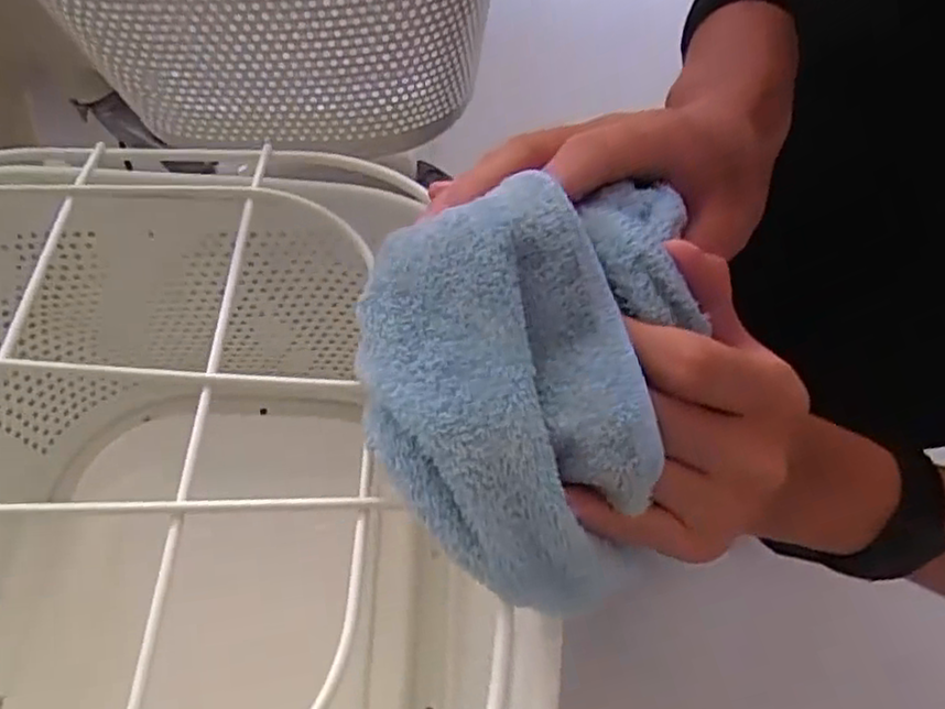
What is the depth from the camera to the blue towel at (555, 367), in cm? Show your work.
Edges: (541, 171), (541, 612)
True size parallel to the image plane ≈ 13.2 cm
Size in pixels = 612 - 171 = 441 px
Focal length ≈ 770 px
Distance from the camera = focal length * true size / size in pixels = 770 * 13.2 / 441 = 23.0 cm
